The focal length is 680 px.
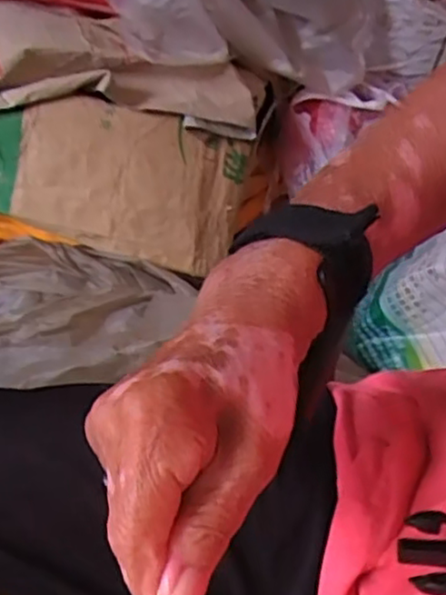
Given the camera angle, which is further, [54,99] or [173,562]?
[54,99]

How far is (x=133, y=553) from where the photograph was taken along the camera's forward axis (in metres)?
0.208

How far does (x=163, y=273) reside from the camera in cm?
93.3

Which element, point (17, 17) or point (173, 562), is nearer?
point (173, 562)

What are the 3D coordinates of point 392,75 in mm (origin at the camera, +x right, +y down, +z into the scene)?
(256, -335, 1057)

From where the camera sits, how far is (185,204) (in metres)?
0.930

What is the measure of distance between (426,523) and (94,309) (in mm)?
654

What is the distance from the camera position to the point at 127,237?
3.044 ft

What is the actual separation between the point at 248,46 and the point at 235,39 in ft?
0.073

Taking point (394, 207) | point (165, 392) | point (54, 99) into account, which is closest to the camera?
point (165, 392)

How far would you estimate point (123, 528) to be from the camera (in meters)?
0.208

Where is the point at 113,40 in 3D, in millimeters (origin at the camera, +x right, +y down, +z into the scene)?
(-155, -360, 956)

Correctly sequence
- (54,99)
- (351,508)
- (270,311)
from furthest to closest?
1. (54,99)
2. (351,508)
3. (270,311)

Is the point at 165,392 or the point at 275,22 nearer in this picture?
the point at 165,392

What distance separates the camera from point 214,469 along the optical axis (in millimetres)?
226

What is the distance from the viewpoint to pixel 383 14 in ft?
3.427

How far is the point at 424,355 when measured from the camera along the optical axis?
2.669 ft

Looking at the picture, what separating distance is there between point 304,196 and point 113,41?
2.448 feet

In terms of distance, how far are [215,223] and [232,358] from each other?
0.727m

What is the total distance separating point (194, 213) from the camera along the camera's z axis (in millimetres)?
935

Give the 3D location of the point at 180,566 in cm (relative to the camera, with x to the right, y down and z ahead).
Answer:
(-1.4, 8.6, 21.3)

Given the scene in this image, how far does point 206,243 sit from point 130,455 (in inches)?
28.88

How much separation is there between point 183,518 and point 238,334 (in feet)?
0.221
